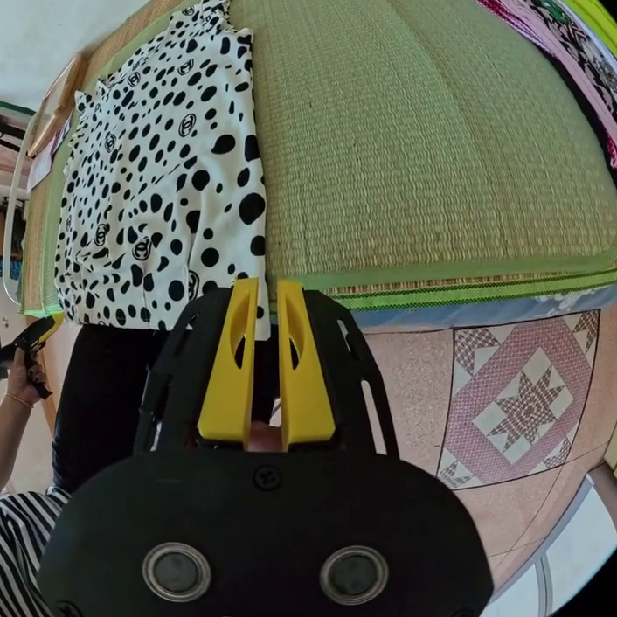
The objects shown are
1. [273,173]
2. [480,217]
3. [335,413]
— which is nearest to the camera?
[335,413]

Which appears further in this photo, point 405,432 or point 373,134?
point 405,432

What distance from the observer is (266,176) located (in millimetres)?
216

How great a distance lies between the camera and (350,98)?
18.7cm

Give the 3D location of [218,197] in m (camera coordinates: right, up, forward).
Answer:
(-0.091, 0.114, 0.220)

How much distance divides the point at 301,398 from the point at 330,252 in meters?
0.153

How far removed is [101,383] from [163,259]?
0.260 metres

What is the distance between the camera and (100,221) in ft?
0.950

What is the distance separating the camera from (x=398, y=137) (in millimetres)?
180

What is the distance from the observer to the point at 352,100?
0.613 ft

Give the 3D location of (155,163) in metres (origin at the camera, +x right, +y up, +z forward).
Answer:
(-0.205, 0.198, 0.251)

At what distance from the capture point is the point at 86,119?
31.0cm

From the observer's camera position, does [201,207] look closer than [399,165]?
No

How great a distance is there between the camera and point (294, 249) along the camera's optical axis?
21.1cm

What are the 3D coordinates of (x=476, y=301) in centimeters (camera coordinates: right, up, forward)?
(13.8, 0.3, 17.5)

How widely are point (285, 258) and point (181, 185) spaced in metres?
0.159

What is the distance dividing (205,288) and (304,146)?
0.173m

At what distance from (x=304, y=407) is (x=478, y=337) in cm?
79.7

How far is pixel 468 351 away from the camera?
67.3cm

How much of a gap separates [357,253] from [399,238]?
0.037 metres

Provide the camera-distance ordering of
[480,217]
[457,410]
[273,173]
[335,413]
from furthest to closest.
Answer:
[457,410]
[273,173]
[480,217]
[335,413]

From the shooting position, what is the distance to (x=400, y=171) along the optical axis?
0.183 metres
